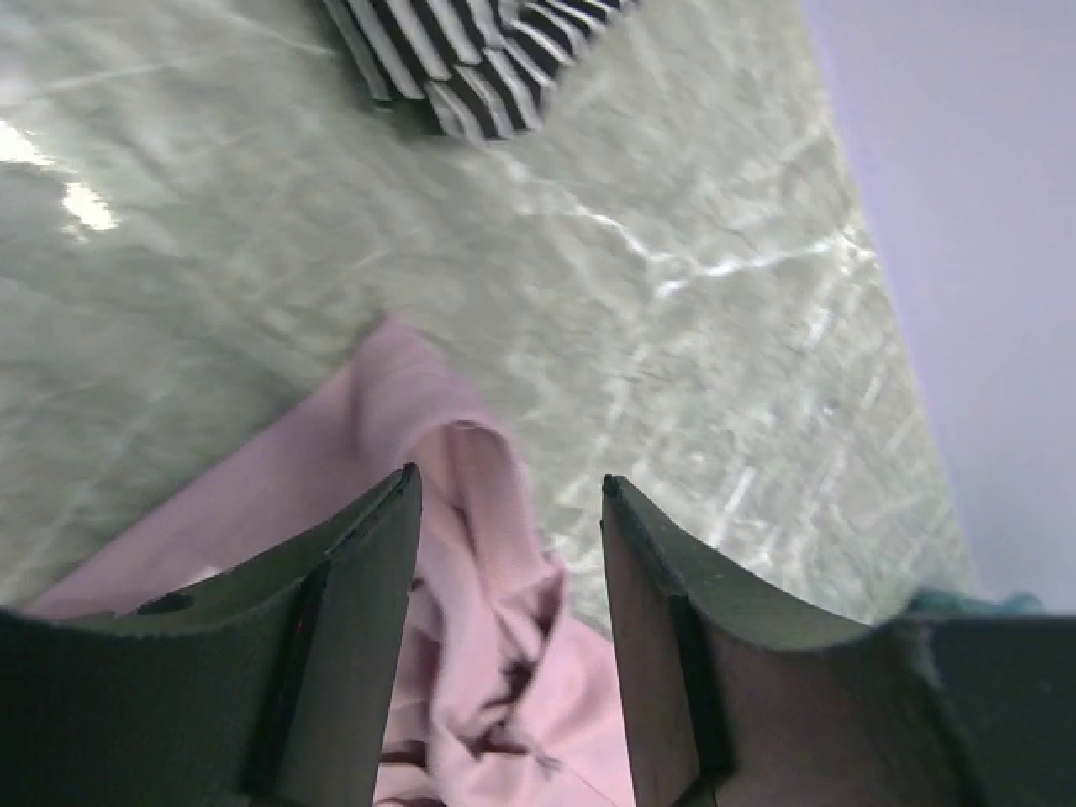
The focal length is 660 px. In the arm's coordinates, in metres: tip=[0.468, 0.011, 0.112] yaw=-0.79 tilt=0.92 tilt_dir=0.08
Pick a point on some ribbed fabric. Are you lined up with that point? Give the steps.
Ribbed fabric: at (479, 63)
Where the gripper would land if it went straight down: (353, 416)
Gap right in the image ≈ 0.033 m
Gap up in the image ≈ 0.106 m
Image right, in the arm's axes = (cos(yaw), sin(yaw)) = (cos(-0.79), sin(-0.79)) = (0.704, -0.710)
Image up, in the arm's axes = (-sin(yaw), cos(yaw)) = (0.710, 0.704)
Move = gap right × image right + gap up × image up = 0.033 × (0.704, -0.710) + 0.106 × (0.710, 0.704) = (0.098, 0.051) m
Goal = tip + move = (0.468, 0.011) + (0.098, 0.051) = (0.566, 0.062) m
Length of the move = √(0.098² + 0.051²) = 0.110 m
Lined up (within 0.02 m)? 0.110 ≥ 0.02, so no
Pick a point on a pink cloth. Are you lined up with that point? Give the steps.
Pink cloth: at (506, 696)
Where the gripper would land if it went straight down: (353, 416)
Gap right in the image ≈ 0.056 m
Gap up in the image ≈ -0.126 m
Image right, in the arm's axes = (cos(yaw), sin(yaw)) = (cos(-0.79), sin(-0.79)) = (0.704, -0.710)
Image up, in the arm's axes = (-sin(yaw), cos(yaw)) = (0.710, 0.704)
Move = gap right × image right + gap up × image up = 0.056 × (0.704, -0.710) + (-0.126) × (0.710, 0.704) = (-0.050, -0.128) m
Goal = tip + move = (0.468, 0.011) + (-0.050, -0.128) = (0.418, -0.117) m
Length of the move = √((-0.050)² + (-0.128)²) = 0.137 m
Lined up (within 0.02 m)? 0.137 ≥ 0.02, so no
